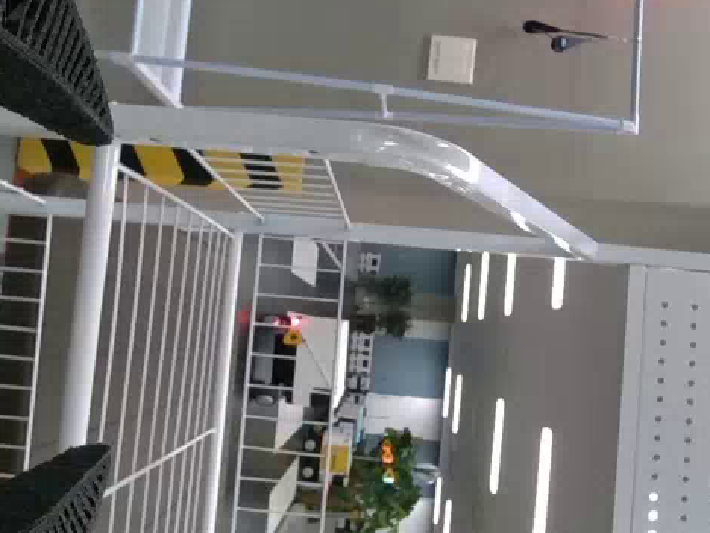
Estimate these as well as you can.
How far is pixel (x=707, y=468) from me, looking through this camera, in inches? 19.3 in
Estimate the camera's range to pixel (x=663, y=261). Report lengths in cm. 51.0 cm
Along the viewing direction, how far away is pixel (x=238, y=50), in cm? 163.6 cm
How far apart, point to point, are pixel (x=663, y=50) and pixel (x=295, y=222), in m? 1.425 m
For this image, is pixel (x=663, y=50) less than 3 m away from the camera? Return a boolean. true
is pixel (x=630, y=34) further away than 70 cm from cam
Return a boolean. true
